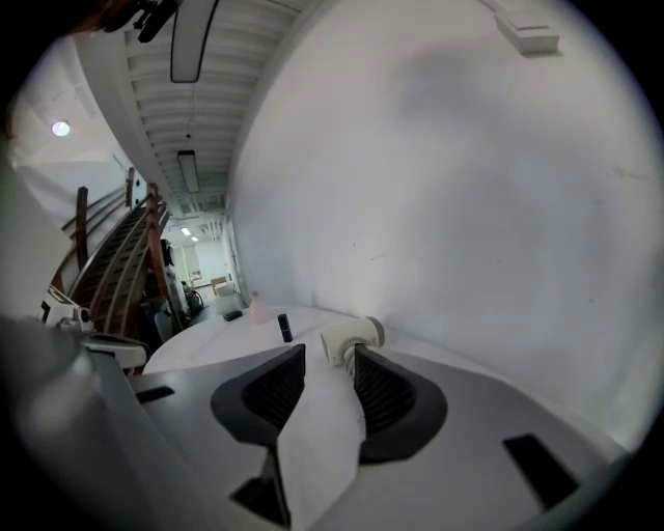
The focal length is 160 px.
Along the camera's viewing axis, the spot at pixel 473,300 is 21.6 centimeters out.
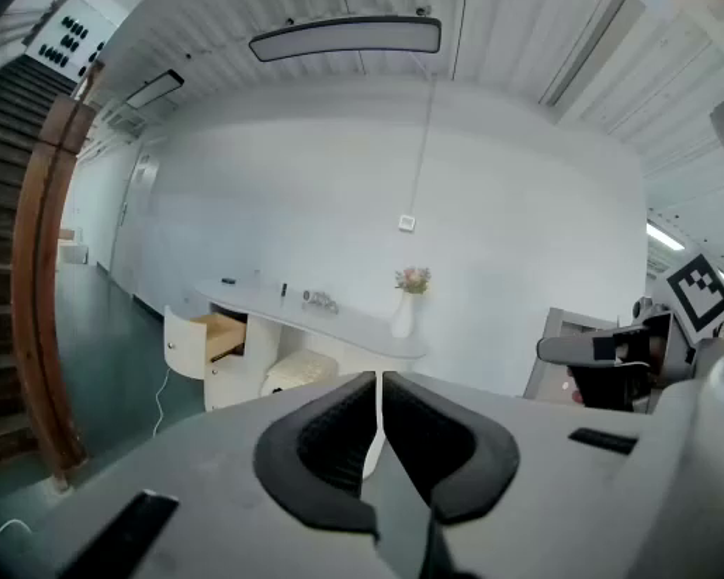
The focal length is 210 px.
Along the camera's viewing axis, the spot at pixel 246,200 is 146.9 centimeters out.
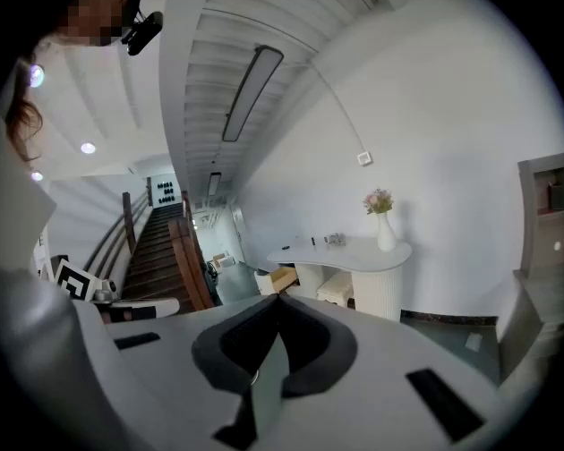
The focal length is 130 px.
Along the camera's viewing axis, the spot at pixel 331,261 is 72.0 centimeters out.
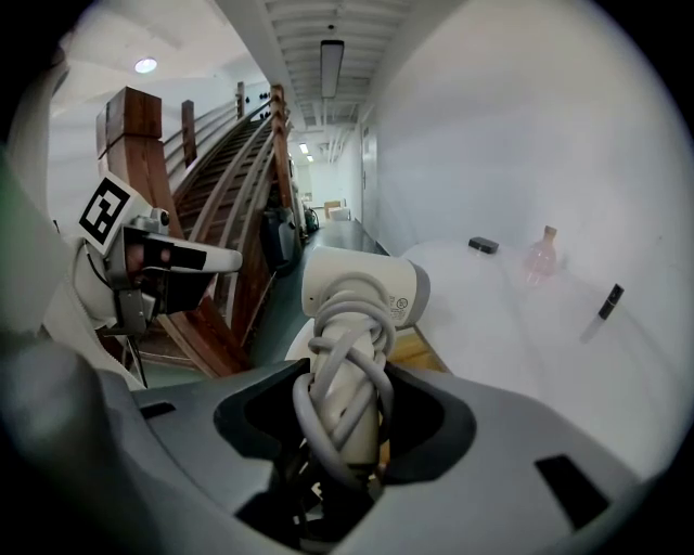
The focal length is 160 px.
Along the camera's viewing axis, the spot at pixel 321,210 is 441.4 centimeters out.
